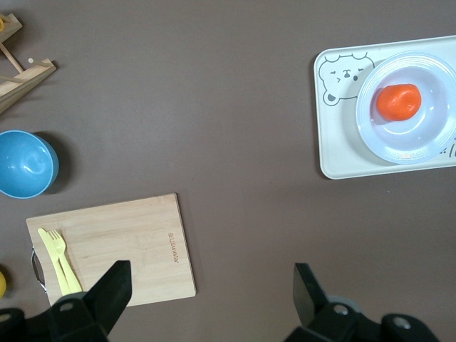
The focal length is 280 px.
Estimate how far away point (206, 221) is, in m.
0.607
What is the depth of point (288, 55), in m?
0.560
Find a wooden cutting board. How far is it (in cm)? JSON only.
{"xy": [140, 231], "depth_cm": 59.4}
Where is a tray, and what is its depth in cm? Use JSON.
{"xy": [340, 69], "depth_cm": 56.3}
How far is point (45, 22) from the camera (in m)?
0.547
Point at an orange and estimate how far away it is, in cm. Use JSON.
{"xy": [400, 100], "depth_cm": 52.6}
